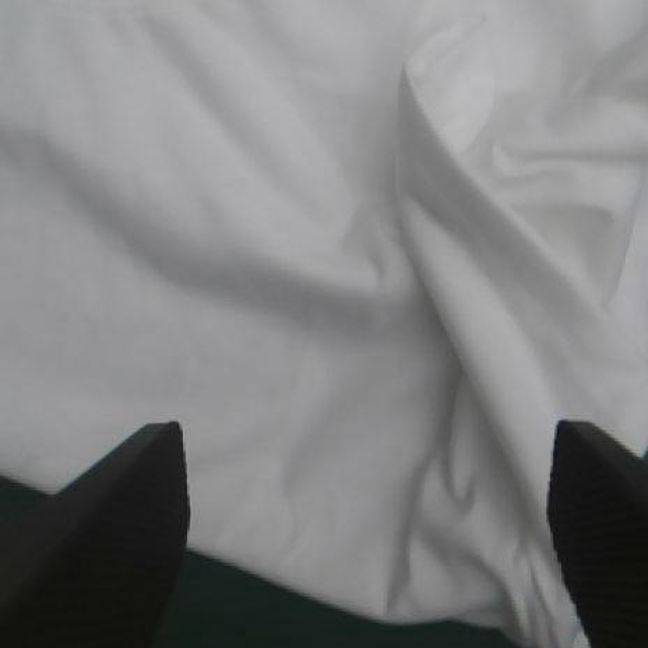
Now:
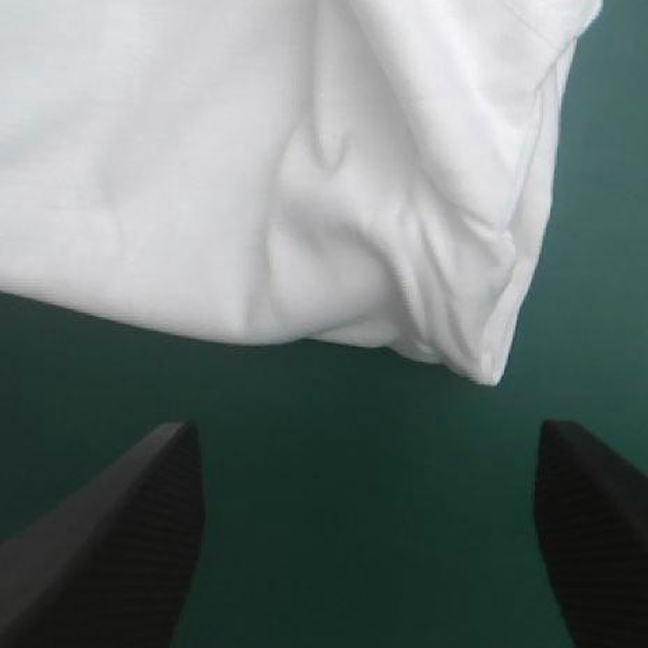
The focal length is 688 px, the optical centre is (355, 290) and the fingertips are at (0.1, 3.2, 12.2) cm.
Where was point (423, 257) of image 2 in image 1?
[531, 587]
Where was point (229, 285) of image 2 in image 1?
[375, 576]
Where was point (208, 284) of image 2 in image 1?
[359, 573]
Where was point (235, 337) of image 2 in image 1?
[377, 617]
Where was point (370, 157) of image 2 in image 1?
[491, 502]
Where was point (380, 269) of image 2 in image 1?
[495, 587]
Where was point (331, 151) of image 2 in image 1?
[461, 489]
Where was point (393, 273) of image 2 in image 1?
[506, 595]
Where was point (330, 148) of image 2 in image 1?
[460, 487]
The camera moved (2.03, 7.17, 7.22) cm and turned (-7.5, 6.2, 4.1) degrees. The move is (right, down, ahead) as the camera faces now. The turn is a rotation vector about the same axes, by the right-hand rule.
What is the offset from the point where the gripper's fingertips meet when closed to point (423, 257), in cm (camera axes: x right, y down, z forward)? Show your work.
Same point in image 1: (531, 587)
Lens distortion: small
Without the rotation = (531, 587) rotated by (7.5, -6.2, -4.1) degrees = (464, 470)
Disparity in y = 470 - 257 = 213 px
Pixels from centre = 470 - 290 = 180 px
Depth = (focal length * move down - pixels from centre * move ahead) / disparity = (688 * 7.17 - 180 * 7.22) / 213 = (4932.96 - 1299.6) / 213 = 3633.36 / 213 = 17.1 cm
Right of the camera = (x - centre x) * depth / focal length = (423 - 355) * 17.1 / 688 = 1.7 cm
Down from the camera = (y - centre y) * depth / focal length = (257 - 290) * 17.1 / 688 = -0.8 cm
Offset = (right, down, depth) - fingertips = (1.7, -0.8, 17.1) - (0.1, 3.2, 12.2) = (1.6, -4.0, 4.9) cm
Between the fingers? no
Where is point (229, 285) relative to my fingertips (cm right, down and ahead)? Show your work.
Same point in image 1: (375, 576)
Lens distortion: small
Without the rotation = (375, 576) rotated by (7.5, -6.2, -4.1) degrees = (318, 476)
Disparity in y = 476 - 285 = 191 px
Pixels from centre = 476 - 290 = 186 px
Depth = (focal length * move down - pixels from centre * move ahead) / disparity = (688 * 7.17 - 186 * 7.22) / 191 = (4932.96 - 1342.92) / 191 = 3590.04 / 191 = 18.8 cm
Right of the camera = (x - centre x) * depth / focal length = (229 - 355) * 18.8 / 688 = -3.4 cm
Down from the camera = (y - centre y) * depth / focal length = (285 - 290) * 18.8 / 688 = -0.1 cm
Offset = (right, down, depth) - fingertips = (-3.4, -0.1, 18.8) - (0.1, 3.2, 12.2) = (-3.5, -3.3, 6.6) cm
Between the fingers? no
